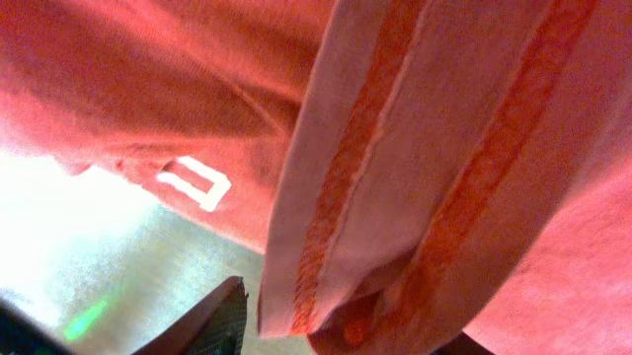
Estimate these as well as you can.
What margin of depth does the point at (29, 210) have over the point at (535, 115)?
1: 19.3 inches
2: 8.5 inches
3: 12.8 inches
4: 5.6 inches
4: 5.6 inches
What margin of depth does the point at (64, 224) have over the point at (391, 127)?
1: 5.1 inches
2: 2.8 inches
1: 5.1 inches
How much distance separates the camera from the point at (498, 151)?
1: 5.9 inches
2: 3.0 inches
2: 3.0 inches
what is distance of the point at (191, 336) to the camera
1: 0.7 inches
2: 1.3 inches
3: 4.2 inches
4: 2.3 inches
4: 2.3 inches
The point at (190, 319) and the point at (29, 210): distance?
1: 15.1 inches
2: 8.8 inches
2: 8.8 inches
